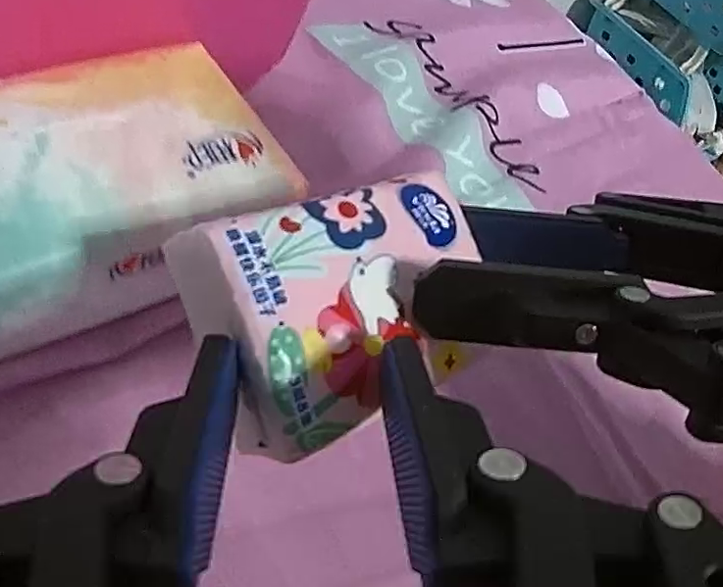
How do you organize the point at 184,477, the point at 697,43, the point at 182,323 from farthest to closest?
the point at 697,43 → the point at 182,323 → the point at 184,477

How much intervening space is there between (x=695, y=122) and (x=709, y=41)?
151 mm

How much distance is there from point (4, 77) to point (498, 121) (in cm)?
27.9

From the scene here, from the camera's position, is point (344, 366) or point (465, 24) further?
point (465, 24)

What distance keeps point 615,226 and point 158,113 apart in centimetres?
15.4

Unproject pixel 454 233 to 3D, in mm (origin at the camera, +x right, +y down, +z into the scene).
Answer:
(24, -15, 151)

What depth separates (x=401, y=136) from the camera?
1.039 ft

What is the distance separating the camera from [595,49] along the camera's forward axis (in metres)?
0.470

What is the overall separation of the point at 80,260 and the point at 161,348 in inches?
2.24

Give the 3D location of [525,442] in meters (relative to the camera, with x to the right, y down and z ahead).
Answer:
(0.071, 0.065, 0.249)

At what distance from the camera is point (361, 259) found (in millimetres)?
134

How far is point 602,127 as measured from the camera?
0.410 meters

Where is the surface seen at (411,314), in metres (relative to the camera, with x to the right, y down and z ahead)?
(0.011, 0.005, 0.137)

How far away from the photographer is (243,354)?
0.397ft

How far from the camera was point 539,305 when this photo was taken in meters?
0.128

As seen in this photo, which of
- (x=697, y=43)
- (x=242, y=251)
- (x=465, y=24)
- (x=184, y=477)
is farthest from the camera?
(x=697, y=43)

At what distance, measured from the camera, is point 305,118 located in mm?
298

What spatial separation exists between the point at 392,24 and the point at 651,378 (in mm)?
336

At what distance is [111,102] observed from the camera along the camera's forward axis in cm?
18.6

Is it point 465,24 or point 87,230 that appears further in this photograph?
point 465,24

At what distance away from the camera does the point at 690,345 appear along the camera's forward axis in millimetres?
108

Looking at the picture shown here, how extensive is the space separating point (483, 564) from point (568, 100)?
399mm

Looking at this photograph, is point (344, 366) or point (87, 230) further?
point (87, 230)
